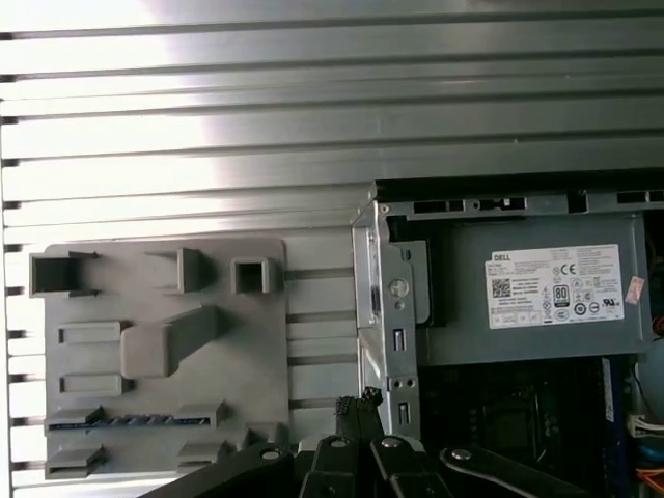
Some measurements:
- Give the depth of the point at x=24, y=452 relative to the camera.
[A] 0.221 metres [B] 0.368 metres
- [B]
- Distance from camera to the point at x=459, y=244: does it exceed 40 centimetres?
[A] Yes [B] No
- [B]
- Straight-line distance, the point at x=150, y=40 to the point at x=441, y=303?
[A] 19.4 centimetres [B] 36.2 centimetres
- [B]
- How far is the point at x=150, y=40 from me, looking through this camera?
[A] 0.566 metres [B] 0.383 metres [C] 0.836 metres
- [B]
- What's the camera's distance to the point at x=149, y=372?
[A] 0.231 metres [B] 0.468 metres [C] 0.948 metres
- [A]
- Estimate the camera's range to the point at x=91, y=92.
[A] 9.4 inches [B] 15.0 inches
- [B]
